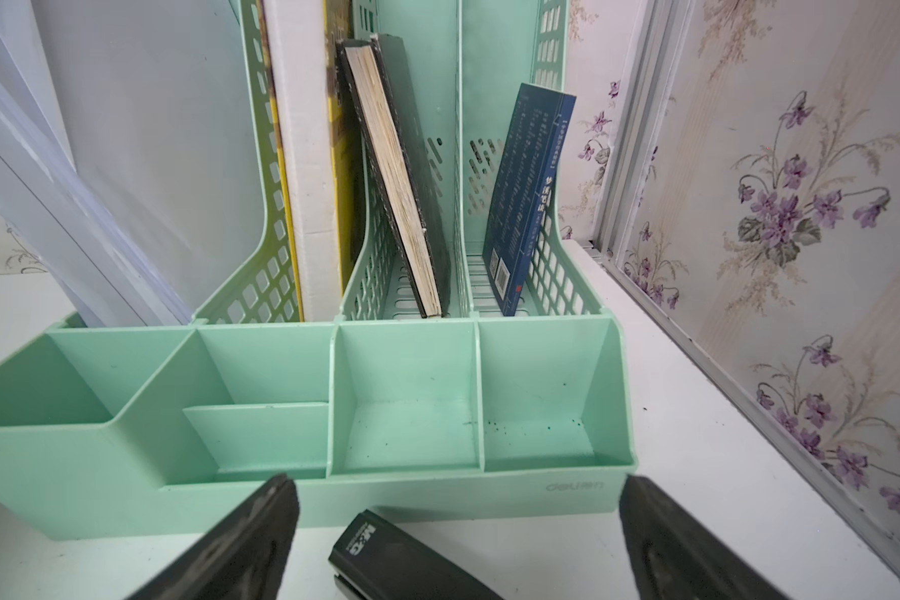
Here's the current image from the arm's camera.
Operator: how far to strafe and how far to raise or lower to aim at the blue book
1: left: 69 mm, down: 27 mm 2: left: 69 mm, up: 27 mm 3: right: 69 mm, up: 27 mm 4: right: 69 mm, down: 27 mm
Robot: 3
Operator: If I'm the end effector, what's the offset to the stapler from my fingertips?
1: left: 22 mm, up: 73 mm, forward: 22 mm 2: left: 22 mm, down: 73 mm, forward: 22 mm 3: right: 22 mm, up: 73 mm, forward: 22 mm 4: right: 22 mm, down: 73 mm, forward: 22 mm
Robot: 2
Operator: Along the approach direction, how far is the blue book past the fingertips?
1: 78 mm 2: 140 mm 3: 253 mm
Robot: 3
Operator: Test item: indicate whether the organiser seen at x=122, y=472 is located left or right of the gripper.
1: left 2: right
Robot: 1
